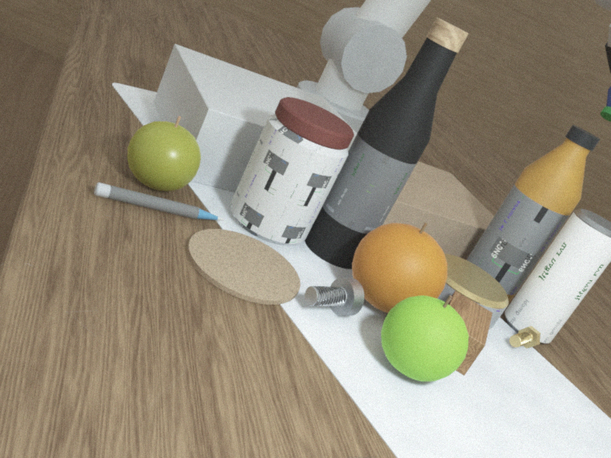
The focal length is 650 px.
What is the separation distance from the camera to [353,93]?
40.85 inches

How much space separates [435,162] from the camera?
1.155 metres

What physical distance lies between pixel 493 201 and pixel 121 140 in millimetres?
669

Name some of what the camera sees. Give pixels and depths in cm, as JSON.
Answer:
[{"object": "bottle", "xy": [534, 212], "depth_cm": 64.9}, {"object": "can", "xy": [563, 275], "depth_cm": 61.6}, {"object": "coaster", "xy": [243, 266], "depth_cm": 51.5}, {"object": "bolt", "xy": [337, 296], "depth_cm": 50.6}]

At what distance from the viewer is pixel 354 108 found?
105.7 cm

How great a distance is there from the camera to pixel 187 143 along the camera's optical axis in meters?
0.556

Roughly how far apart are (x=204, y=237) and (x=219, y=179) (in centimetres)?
11.6

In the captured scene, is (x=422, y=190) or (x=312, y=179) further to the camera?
(x=422, y=190)

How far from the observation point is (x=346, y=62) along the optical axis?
0.988 meters

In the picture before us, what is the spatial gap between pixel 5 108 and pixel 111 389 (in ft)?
7.069

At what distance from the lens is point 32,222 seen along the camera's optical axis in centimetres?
45.1

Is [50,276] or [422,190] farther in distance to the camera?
[422,190]

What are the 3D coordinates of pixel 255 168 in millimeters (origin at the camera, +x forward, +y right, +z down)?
(566, -44, -53)

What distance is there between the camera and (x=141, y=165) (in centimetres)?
54.7

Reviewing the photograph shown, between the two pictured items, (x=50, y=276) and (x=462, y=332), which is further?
(x=462, y=332)

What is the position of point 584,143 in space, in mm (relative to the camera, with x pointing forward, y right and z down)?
(633, 273, -84)

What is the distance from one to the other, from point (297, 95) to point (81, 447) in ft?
1.822

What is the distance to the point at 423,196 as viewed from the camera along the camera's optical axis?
73.6 cm
